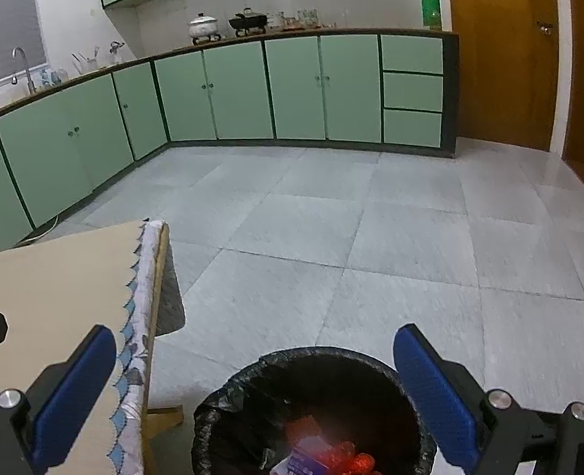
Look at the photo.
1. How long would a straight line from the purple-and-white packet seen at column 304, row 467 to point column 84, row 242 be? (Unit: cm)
54.4 centimetres.
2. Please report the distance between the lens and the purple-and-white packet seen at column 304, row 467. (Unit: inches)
19.9 inches.
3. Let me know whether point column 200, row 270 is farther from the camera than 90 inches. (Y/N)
N.
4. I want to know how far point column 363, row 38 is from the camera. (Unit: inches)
63.7 inches.
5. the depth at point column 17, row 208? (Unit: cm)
133.3 centimetres.
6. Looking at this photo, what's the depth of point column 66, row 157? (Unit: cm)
157.8 centimetres.
